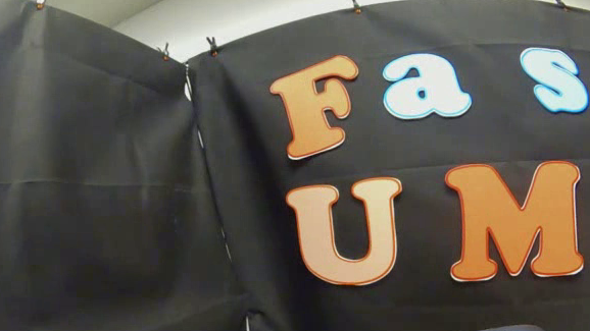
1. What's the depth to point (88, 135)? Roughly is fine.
Somewhere near 0.65m.
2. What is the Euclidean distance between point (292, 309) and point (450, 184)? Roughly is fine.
~0.65m
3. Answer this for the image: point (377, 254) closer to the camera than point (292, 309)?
Yes
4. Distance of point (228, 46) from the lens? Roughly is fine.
Somewhere near 1.18m.
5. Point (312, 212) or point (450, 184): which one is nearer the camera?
Point (450, 184) is in front.
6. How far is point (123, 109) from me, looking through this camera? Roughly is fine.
Close to 0.80m.
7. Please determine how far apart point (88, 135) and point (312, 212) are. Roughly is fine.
That's roughly 0.64m.
